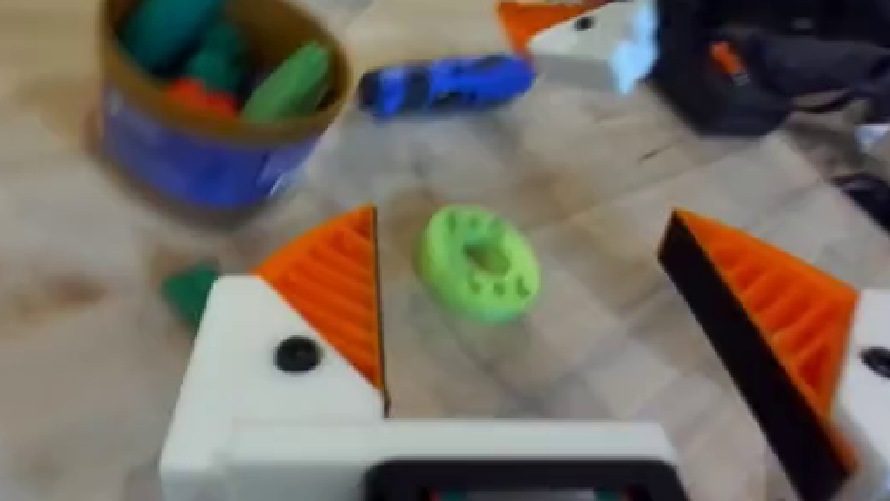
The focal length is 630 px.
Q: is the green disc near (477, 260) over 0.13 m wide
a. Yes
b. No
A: b
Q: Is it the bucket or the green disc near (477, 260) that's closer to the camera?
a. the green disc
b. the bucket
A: b
